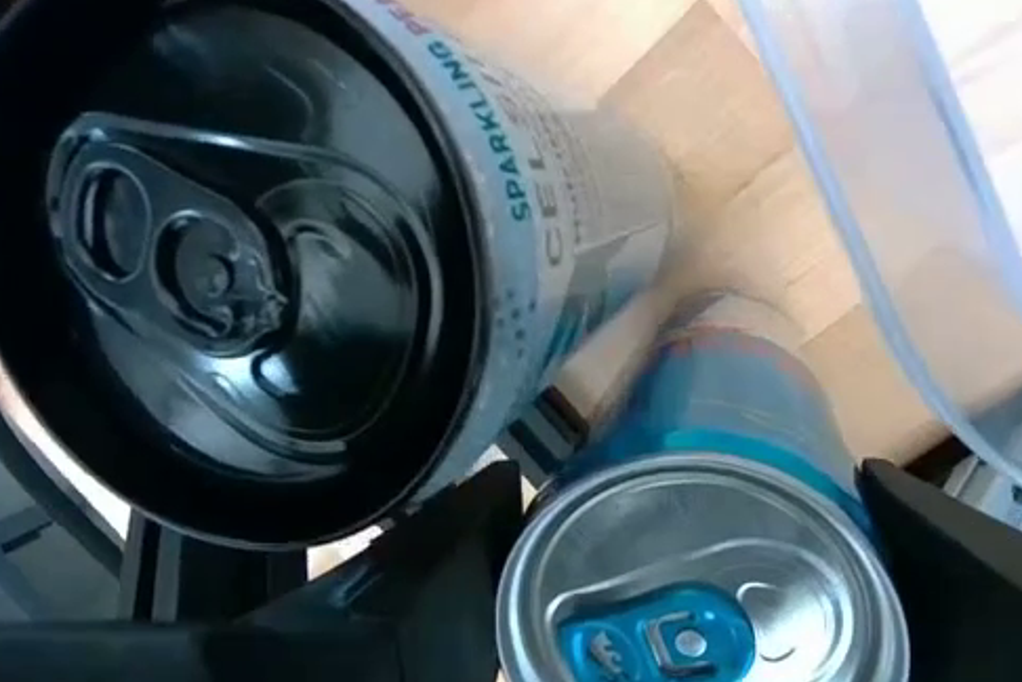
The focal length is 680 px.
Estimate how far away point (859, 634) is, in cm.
7.5
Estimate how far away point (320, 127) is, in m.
0.067
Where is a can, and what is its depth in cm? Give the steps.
Pixel: (701, 617)
Opposite edges: (498, 600), (894, 596)
Span in pixels = sqrt((894 - 498)^2 + (600 - 596)^2) = 396 px
Physical span: about 4.4 cm
Distance from the camera = focal length * physical span / span in pixels = 680 * 4.4 / 396 = 7.6 cm
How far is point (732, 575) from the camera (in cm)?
7.6
